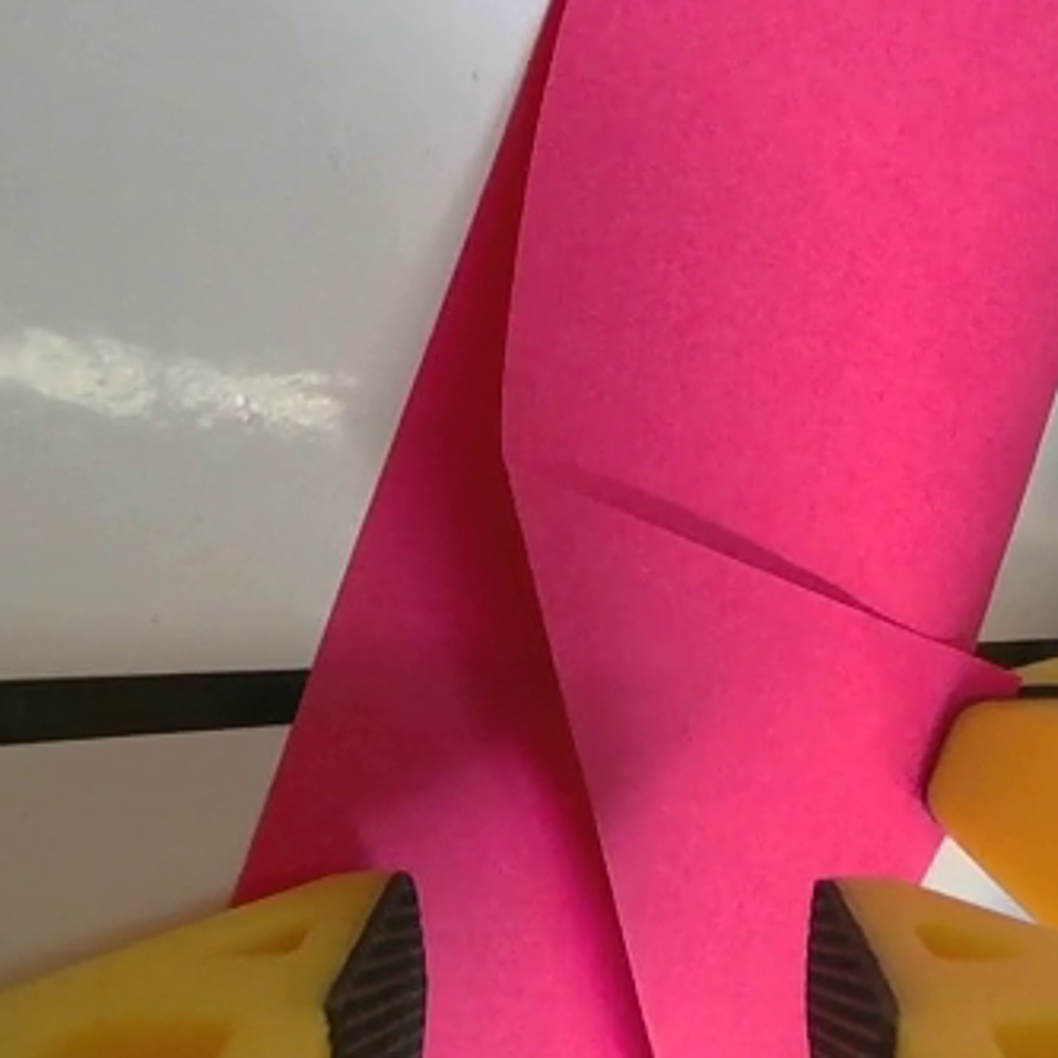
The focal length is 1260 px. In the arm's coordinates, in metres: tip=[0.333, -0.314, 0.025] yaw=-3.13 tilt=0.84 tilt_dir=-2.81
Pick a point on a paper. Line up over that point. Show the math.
Paper: pixel (859, 182)
Spot straight below the gripper: (488, 863)
Offset right in the image ≈ 0.048 m
Offset up in the image ≈ 0.054 m
Image right, in the arm's axes = (cos(yaw), sin(yaw)) = (cos(-3.13), sin(-3.13)) = (-1.000, -0.012)
Image up, in the arm's axes = (-sin(yaw), cos(yaw)) = (0.012, -1.000)
Move = offset right × image right + offset up × image up = 0.048 × (-1.000, -0.012) + 0.054 × (0.012, -1.000) = (-0.047, -0.055) m
Goal = tip + move = (0.333, -0.314) + (-0.047, -0.055) = (0.286, -0.369) m
Distance to move = √((-0.047)² + (-0.055)²) = 0.072 m
Already lined up (within 0.02 m)? 0.072 ≥ 0.02, so no
